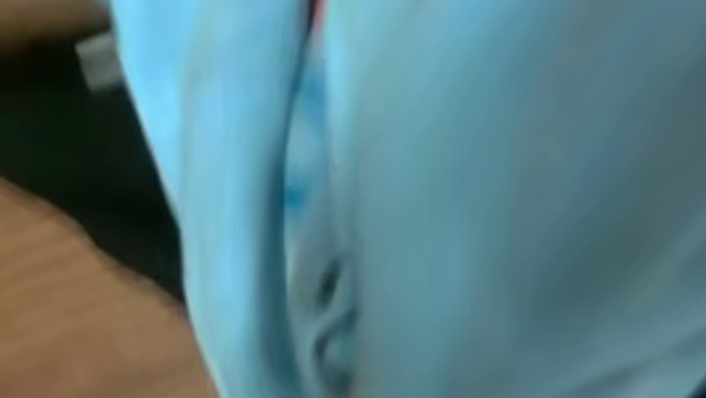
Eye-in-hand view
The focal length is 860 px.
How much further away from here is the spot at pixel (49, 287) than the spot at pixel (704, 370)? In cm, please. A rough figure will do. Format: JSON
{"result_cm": 5}

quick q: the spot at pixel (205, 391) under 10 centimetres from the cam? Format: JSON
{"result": false}

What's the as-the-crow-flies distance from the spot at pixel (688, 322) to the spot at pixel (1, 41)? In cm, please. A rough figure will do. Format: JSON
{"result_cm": 23}

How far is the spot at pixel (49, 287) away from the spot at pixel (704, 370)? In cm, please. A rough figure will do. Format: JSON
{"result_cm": 22}

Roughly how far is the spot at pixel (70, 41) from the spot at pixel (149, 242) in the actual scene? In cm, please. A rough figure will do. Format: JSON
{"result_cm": 7}

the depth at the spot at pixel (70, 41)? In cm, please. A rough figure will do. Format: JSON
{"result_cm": 29}

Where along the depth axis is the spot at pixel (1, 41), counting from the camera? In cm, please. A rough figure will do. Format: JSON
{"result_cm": 29}

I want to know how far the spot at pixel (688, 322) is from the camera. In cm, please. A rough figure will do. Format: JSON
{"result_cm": 26}

